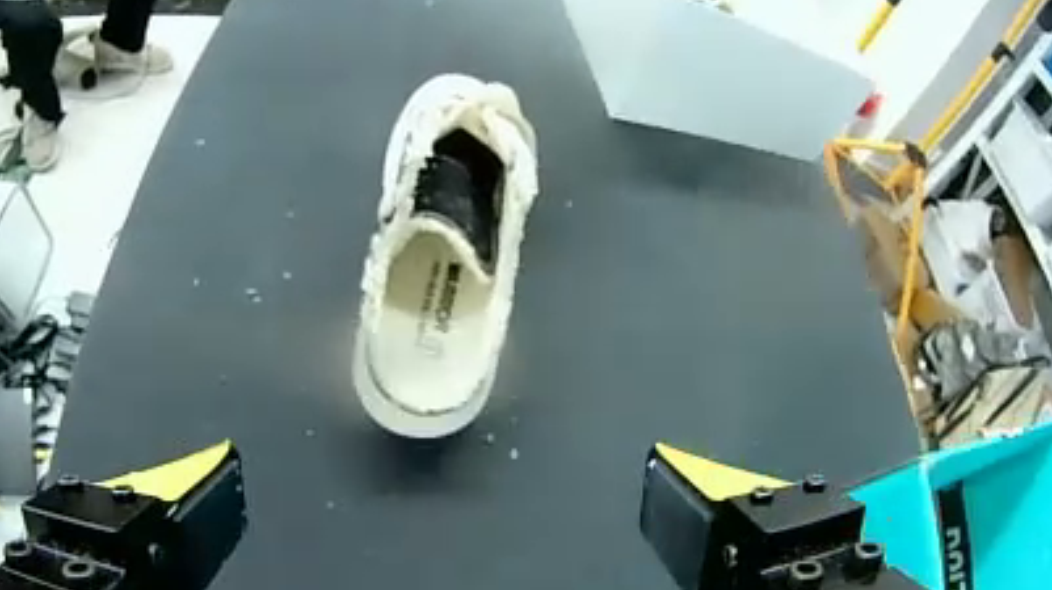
need width of the shoe at pixel (460, 171)
Answer:
about 7.5 centimetres
Set the gripper width for the insole at pixel (431, 334): how wide is it?
Answer:
about 5.7 centimetres
how far is the shoe at pixel (460, 171) from the insole at pixel (431, 334) in real life
Answer:
about 10.0 centimetres
how long the insole at pixel (431, 334) is?
Answer:
about 8.8 centimetres
